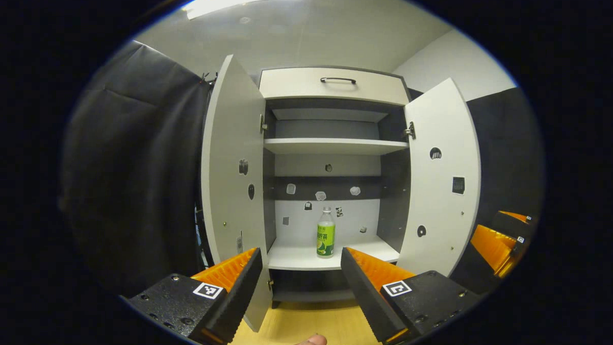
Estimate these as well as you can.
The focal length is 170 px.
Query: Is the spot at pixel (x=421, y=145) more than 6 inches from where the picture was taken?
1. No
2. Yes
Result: 2
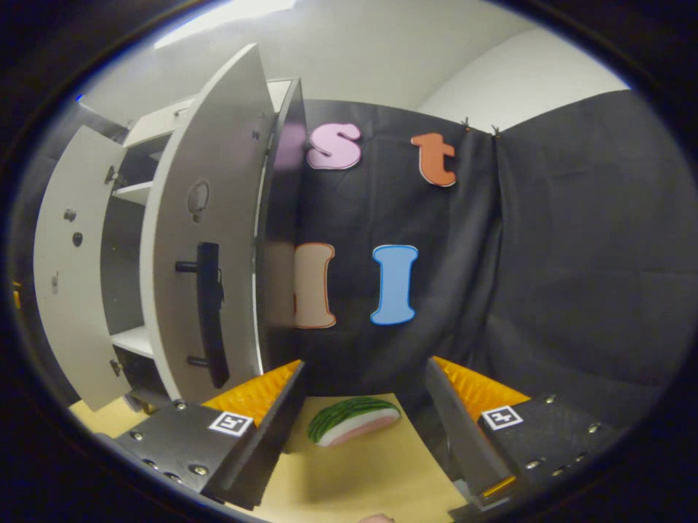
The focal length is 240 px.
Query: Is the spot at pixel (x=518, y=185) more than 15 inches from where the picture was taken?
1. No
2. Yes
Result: 2
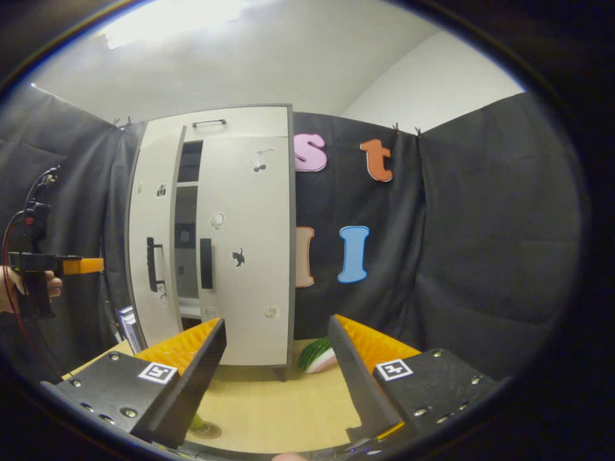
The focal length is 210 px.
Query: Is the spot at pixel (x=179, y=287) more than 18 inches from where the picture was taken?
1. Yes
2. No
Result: 1
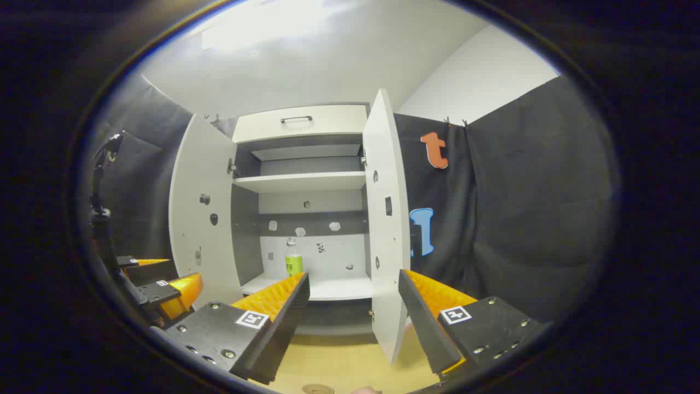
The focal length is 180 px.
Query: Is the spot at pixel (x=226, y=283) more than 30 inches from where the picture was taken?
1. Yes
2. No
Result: 2
